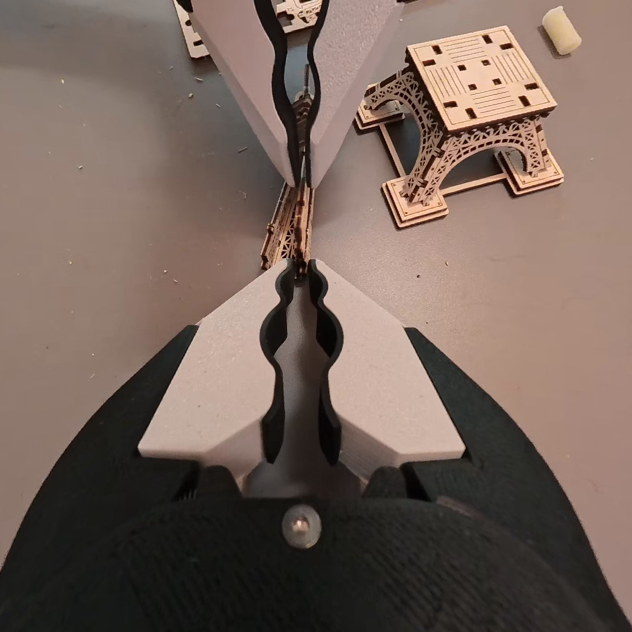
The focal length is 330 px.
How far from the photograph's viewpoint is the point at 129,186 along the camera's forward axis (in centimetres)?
16.8

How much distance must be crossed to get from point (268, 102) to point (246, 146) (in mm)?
74

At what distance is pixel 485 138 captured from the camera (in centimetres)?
14.2

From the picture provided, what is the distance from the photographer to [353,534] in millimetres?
51

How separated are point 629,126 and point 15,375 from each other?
1.056 ft

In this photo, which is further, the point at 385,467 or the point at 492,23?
the point at 492,23

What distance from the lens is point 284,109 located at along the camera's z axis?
0.112 metres

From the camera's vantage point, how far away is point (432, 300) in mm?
154

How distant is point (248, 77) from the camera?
100mm

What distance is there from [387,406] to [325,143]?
0.310 ft

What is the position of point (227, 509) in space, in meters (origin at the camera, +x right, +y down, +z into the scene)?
(-0.014, 0.029, 0.053)

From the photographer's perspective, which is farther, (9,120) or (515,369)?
(9,120)

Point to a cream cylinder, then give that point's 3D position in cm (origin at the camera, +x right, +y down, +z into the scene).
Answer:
[561, 30], at (13.4, -15.6, 17.8)

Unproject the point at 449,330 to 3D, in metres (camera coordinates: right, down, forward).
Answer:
(0.058, 0.006, 0.151)

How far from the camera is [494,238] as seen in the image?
0.526 ft

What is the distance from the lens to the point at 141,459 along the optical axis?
0.063m

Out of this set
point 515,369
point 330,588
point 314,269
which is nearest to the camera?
point 330,588

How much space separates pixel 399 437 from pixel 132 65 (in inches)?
9.59
